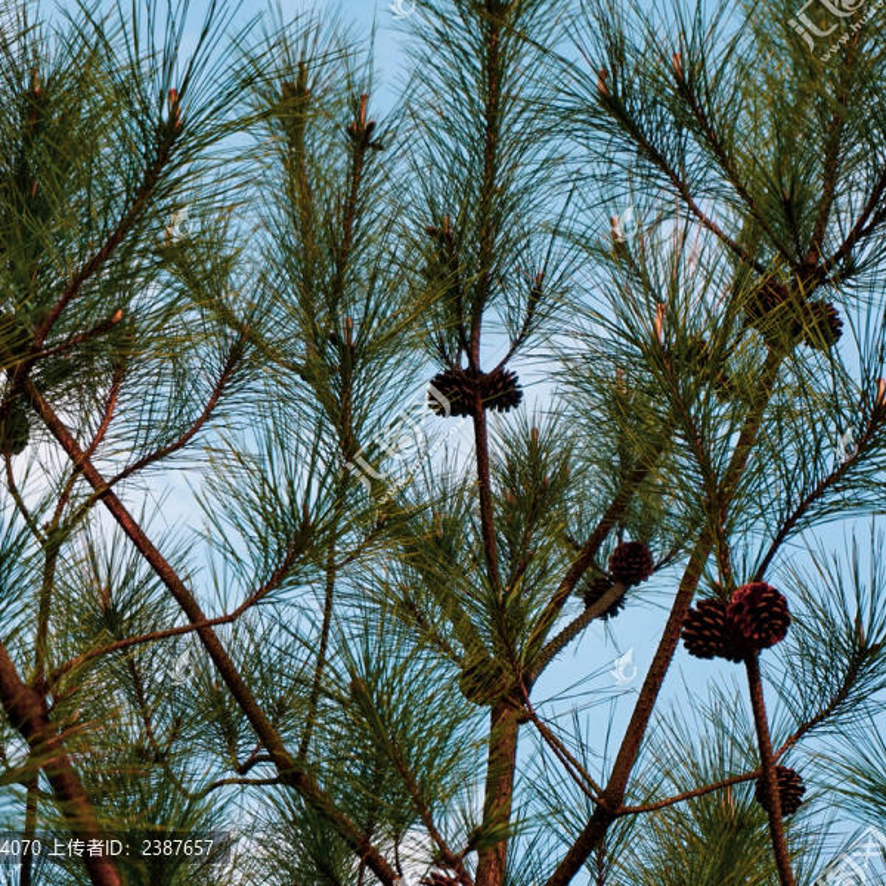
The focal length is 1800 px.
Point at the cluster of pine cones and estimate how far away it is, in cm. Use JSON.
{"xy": [737, 623], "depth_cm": 172.8}
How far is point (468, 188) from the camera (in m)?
2.391
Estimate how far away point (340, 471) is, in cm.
191.6
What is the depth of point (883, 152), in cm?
212.7
